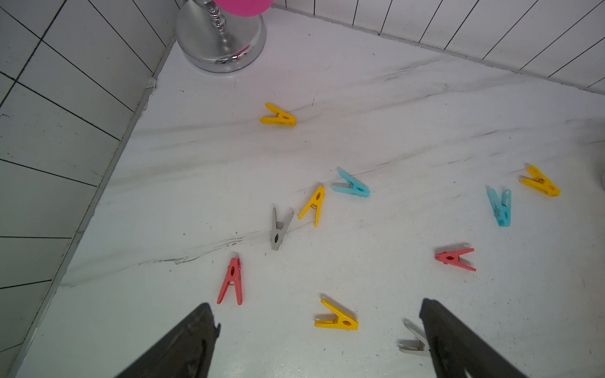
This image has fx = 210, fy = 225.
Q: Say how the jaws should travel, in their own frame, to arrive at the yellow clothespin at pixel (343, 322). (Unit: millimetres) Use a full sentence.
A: Getting the fingertips onto the yellow clothespin at pixel (343, 322) requires moving 43mm to the right, 186mm down and 114mm forward.
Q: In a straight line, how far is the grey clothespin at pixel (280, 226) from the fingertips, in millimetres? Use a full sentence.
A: The gap between the jaw tips and the grey clothespin at pixel (280, 226) is about 214mm.
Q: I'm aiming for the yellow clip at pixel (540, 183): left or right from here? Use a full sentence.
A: In this image, the yellow clip at pixel (540, 183) sits on the gripper's right.
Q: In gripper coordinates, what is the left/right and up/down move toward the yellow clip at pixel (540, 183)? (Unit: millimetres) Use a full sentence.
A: Aligning the claw with the yellow clip at pixel (540, 183) in the end effector's frame takes 371mm to the right and 57mm down.
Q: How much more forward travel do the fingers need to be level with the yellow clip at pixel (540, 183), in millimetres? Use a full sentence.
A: The forward offset of the yellow clip at pixel (540, 183) from the gripper's fingertips along the tool axis is 247mm.
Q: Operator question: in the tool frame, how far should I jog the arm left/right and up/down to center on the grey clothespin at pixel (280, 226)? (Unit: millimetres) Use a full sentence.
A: The in-plane displacement from the gripper axis to the grey clothespin at pixel (280, 226) amounts to 43mm to the left and 94mm down.
